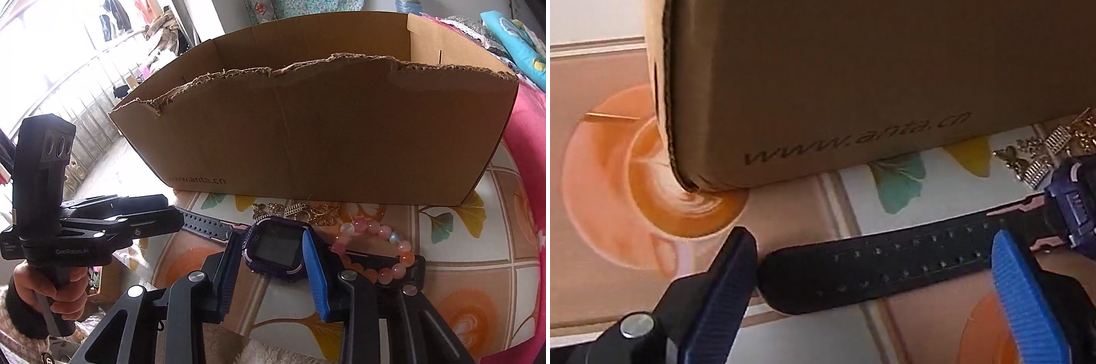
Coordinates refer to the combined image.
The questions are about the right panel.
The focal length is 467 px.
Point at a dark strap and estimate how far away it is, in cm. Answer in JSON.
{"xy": [897, 256], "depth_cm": 13.6}
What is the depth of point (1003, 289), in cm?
10.9
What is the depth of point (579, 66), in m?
0.136
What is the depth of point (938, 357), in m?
0.124
